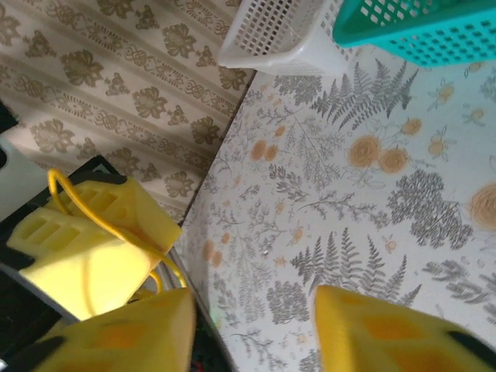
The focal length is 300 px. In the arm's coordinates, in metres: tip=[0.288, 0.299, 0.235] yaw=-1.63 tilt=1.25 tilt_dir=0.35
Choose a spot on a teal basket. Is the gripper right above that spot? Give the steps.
Teal basket: at (457, 42)
Going straight down, the gripper lands at: (493, 352)
Error right in the image ≈ 0.084 m, after correcting for the viewing angle (in raw pixels, the point is left of the landing spot)
Error up in the image ≈ 0.214 m
Image right, in the arm's axes = (cos(yaw), sin(yaw)) = (cos(-1.63), sin(-1.63)) = (-0.059, -0.998)
Image up, in the arm's axes = (-sin(yaw), cos(yaw)) = (0.998, -0.059)
Move = error right × image right + error up × image up = 0.084 × (-0.059, -0.998) + 0.214 × (0.998, -0.059) = (0.209, -0.096) m
Goal = tip + move = (0.288, 0.299) + (0.209, -0.096) = (0.497, 0.203) m
Length of the move = √(0.209² + (-0.096)²) = 0.230 m
Lined up (within 0.02 m)? 0.230 ≥ 0.02, so no
